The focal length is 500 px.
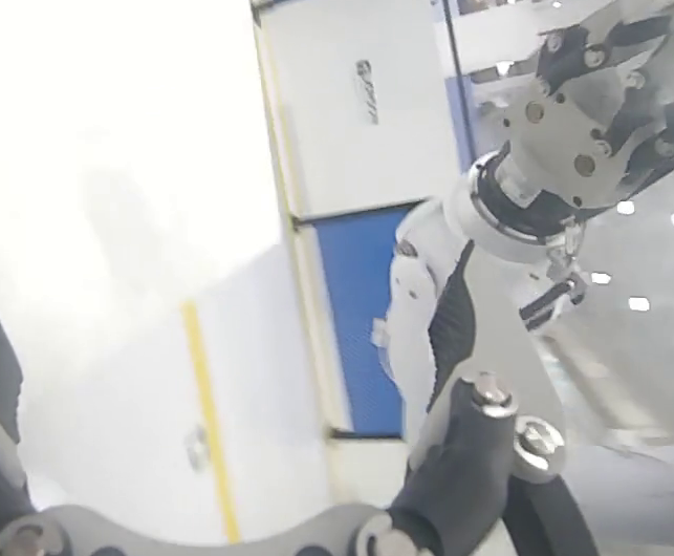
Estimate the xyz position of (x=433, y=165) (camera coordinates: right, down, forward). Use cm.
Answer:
(57.0, -67.7, 313.2)

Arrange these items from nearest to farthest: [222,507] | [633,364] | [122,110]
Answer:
[122,110], [222,507], [633,364]

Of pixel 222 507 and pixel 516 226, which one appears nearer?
pixel 516 226

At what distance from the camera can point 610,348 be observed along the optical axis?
566.6 cm

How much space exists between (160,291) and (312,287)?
120.60 inches

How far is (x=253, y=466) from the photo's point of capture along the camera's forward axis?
2.245 meters

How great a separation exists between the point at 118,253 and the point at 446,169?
296.5cm

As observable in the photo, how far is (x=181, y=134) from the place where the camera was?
1.494ft

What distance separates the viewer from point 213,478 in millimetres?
1839

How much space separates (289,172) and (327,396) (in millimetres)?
1571

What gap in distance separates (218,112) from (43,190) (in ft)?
1.111

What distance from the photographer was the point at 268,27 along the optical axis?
10.178 feet

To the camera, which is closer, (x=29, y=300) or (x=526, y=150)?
(x=29, y=300)

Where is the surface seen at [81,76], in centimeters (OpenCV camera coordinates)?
(-17.0, -13.6, 30.0)

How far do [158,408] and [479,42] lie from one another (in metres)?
4.576

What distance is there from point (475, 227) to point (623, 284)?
228.62 inches

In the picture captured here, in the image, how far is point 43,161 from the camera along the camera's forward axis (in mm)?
261

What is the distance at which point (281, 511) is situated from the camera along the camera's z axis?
2.572 meters

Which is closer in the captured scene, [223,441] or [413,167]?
[223,441]

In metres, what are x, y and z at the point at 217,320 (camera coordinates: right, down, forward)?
(-0.472, 0.172, 1.985)

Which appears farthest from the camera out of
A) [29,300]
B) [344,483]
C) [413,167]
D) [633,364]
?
[633,364]

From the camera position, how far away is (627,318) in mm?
5539

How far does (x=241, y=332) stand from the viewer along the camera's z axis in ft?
7.333
